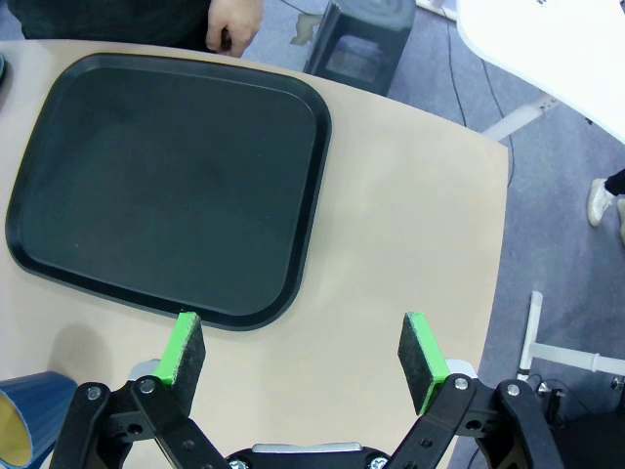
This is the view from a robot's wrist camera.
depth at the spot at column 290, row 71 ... 36.7 centimetres
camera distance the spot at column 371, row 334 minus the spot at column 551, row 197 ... -103.0 centimetres
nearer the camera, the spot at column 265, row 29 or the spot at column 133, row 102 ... The spot at column 133, row 102
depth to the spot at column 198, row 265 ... 33.1 centimetres
